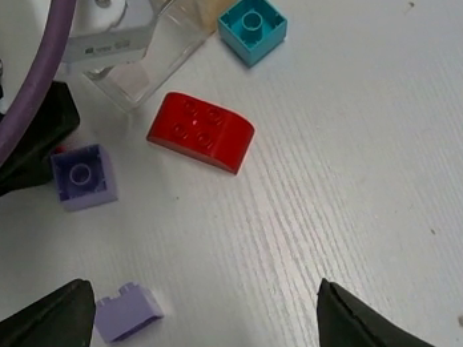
(1) Turn the picture upside down. Is the purple lego at (83, 172) now to the left or right of the cyan lego at (250, 25)?
A. right B. left
Solution: A
(2) If the image were flipped so that left becomes right, which side of the purple lego at (83, 172) would the small red lego at (194, 128) be on, left or right?
A. left B. right
Solution: A
(3) In pixel coordinates where y counts downward from the top row, which of the purple lego at (83, 172) or the cyan lego at (250, 25) has the larger y value?
A. the cyan lego B. the purple lego
Solution: B
